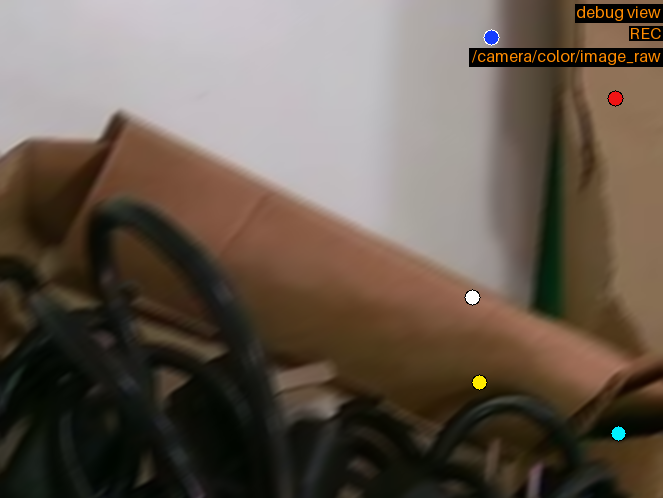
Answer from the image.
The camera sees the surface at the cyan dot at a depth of 328 millimetres.
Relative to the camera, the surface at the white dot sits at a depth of 285 millimetres.
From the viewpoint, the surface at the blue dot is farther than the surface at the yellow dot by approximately 112 millimetres.
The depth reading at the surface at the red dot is 427 millimetres.
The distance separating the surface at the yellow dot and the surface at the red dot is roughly 173 millimetres.
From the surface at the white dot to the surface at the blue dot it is 170 millimetres.
